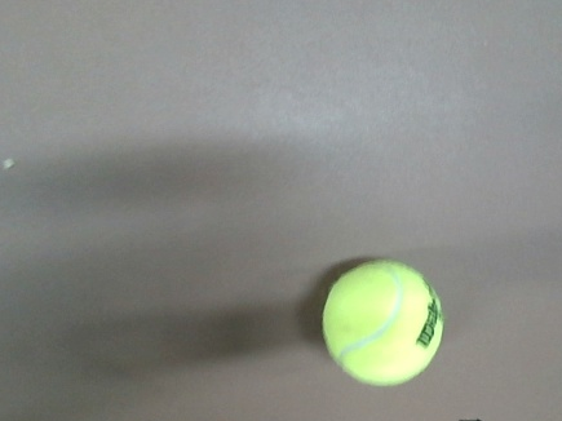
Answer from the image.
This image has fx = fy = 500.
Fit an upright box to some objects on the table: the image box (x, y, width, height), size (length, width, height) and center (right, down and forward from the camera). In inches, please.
- yellow tennis ball: [323, 261, 120, 125]; [2.5, 2.4, 2.4]; [2.1, 2.3, 10.9] in

